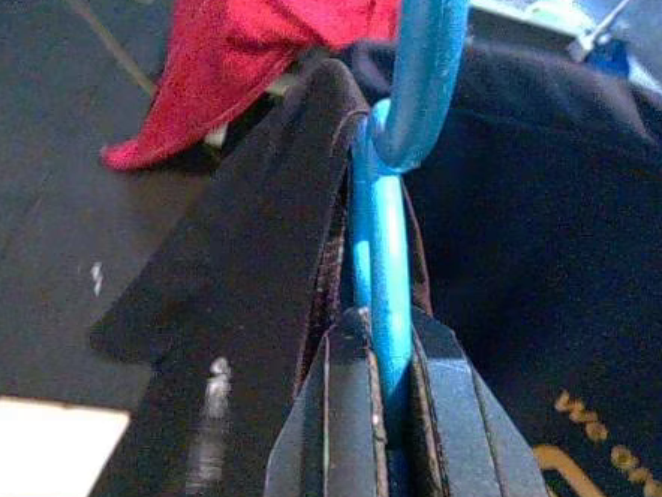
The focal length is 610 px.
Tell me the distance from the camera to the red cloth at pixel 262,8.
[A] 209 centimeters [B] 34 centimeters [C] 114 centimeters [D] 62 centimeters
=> C
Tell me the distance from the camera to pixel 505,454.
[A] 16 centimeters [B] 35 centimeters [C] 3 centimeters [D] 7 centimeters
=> D
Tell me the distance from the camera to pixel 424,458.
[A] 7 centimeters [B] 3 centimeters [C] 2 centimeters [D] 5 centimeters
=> A
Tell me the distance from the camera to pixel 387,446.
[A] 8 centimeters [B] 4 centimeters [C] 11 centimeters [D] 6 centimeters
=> A
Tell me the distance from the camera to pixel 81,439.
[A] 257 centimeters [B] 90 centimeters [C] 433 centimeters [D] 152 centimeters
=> B
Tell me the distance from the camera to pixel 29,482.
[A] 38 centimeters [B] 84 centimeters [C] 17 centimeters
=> B
